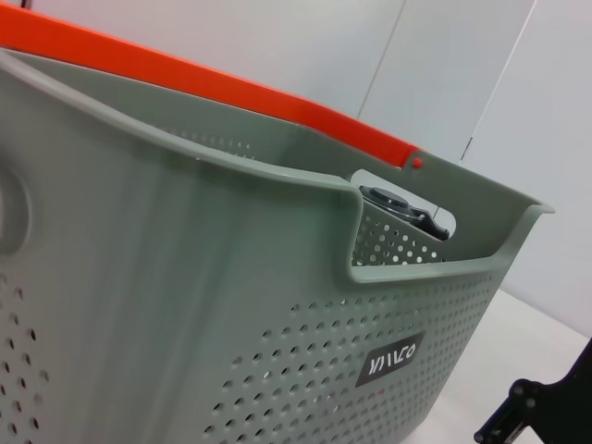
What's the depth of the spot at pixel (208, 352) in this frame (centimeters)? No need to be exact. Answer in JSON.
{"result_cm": 19}
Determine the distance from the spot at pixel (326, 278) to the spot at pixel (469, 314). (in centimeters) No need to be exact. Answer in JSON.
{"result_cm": 19}
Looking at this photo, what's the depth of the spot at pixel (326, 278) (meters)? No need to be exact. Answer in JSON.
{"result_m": 0.21}
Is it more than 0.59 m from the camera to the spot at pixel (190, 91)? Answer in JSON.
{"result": false}
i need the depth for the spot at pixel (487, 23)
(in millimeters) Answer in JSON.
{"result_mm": 798}
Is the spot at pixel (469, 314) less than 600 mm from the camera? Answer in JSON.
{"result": true}
